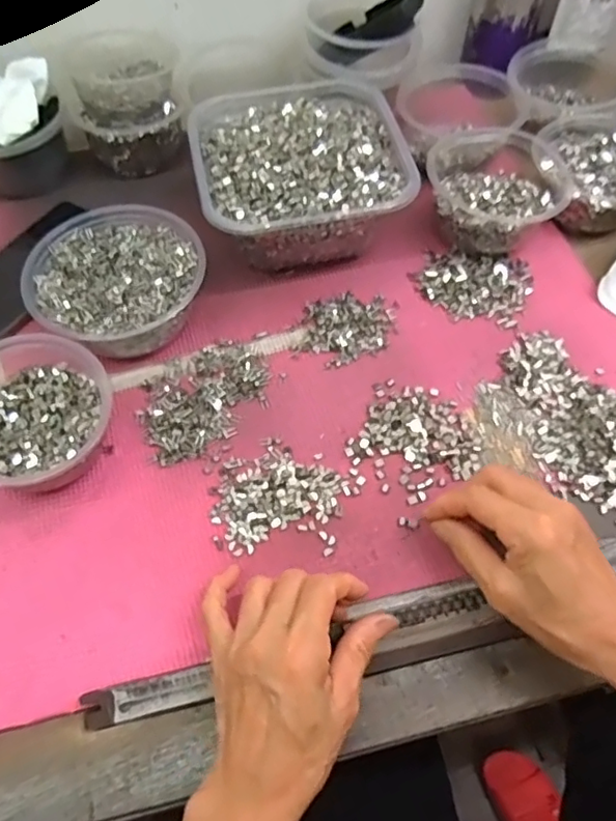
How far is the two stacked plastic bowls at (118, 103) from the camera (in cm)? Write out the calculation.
Edge pixels: (126, 30), (126, 178)
True span ≈ 14.4 cm
Span in pixels = 178 - 30 = 148 px
Focal length ≈ 600 px
Distance = focal length × true span / span in pixels = 600 × 14.4 / 148 = 58.4 cm
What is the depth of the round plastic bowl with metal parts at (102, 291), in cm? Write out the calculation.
Edge pixels: (20, 280), (204, 280)
True span ≈ 14.9 cm
Span in pixels = 204 - 20 = 184 px
Distance = focal length × true span / span in pixels = 600 × 14.9 / 184 = 48.6 cm
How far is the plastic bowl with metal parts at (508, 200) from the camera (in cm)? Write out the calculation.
Edge pixels: (432, 191), (574, 191)
True span ≈ 12.4 cm
Span in pixels = 574 - 432 = 142 px
Distance = focal length × true span / span in pixels = 600 × 12.4 / 142 = 52.4 cm
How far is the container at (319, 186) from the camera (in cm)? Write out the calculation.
Edge pixels: (193, 173), (419, 173)
True span ≈ 19.8 cm
Span in pixels = 419 - 193 = 226 px
Distance = focal length × true span / span in pixels = 600 × 19.8 / 226 = 52.6 cm
